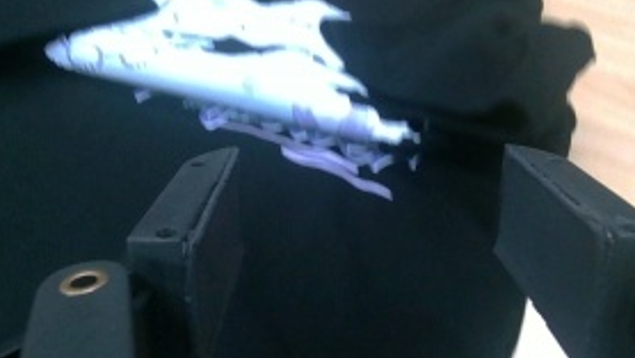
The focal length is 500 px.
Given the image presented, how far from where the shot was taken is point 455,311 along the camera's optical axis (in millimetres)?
184

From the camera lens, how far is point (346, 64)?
239mm

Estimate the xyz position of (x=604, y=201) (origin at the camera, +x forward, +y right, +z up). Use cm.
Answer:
(7.7, 4.5, -0.4)

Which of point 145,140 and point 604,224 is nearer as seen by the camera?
point 604,224

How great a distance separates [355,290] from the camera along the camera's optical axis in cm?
19.0

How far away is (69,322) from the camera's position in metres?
0.060

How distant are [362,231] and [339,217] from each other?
1.1 cm

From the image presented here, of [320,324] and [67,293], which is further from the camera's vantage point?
[320,324]

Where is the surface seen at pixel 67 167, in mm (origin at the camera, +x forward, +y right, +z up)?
(225, -113, 5)

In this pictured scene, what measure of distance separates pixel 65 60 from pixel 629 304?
256 millimetres

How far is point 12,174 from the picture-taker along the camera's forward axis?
0.222m

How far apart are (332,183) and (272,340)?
72mm

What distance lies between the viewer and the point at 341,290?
190mm

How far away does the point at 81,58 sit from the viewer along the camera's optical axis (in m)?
0.243

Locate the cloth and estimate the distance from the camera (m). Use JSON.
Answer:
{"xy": [12, 158], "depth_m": 0.227}

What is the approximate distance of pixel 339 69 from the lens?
237 mm

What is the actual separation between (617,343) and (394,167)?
154 mm

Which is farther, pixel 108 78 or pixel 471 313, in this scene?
pixel 108 78
